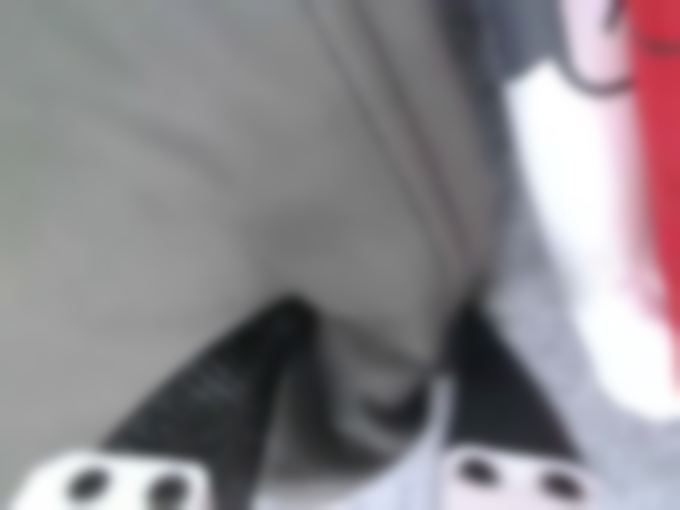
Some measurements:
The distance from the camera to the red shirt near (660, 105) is 7.0cm.
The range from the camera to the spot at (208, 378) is 9.9cm.
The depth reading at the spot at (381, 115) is 9.6cm.
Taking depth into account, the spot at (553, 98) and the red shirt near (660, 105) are 1.6cm apart.
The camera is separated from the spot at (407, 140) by 9.8cm.
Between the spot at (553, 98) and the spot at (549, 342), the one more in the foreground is the spot at (553, 98).
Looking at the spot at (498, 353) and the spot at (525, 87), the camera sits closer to the spot at (525, 87).
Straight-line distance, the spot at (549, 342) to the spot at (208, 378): 8.6cm.
